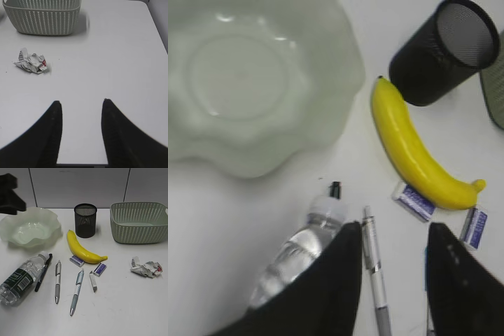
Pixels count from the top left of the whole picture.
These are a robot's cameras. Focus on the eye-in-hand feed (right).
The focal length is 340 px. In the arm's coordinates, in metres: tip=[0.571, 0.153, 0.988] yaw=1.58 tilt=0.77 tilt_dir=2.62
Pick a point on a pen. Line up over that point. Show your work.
Pen: pixel (374, 274)
Spot straight below the gripper: (295, 254)
Gap right in the image ≈ 0.086 m
Gap up in the image ≈ -0.019 m
Image right, in the arm's axes = (cos(yaw), sin(yaw)) = (cos(1.58), sin(1.58)) = (-0.009, 1.000)
Image up, in the arm's axes = (-sin(yaw), cos(yaw)) = (-1.000, -0.009)
Move = gap right × image right + gap up × image up = 0.086 × (-0.009, 1.000) + (-0.019) × (-1.000, -0.009) = (0.018, 0.086) m
New position = tip + move = (0.571, 0.153) + (0.018, 0.086) = (0.589, 0.239) m
Length of the move = √(0.018² + 0.086²) = 0.088 m
Lined up already (within 0.02 m)? 0.088 ≥ 0.02, so no
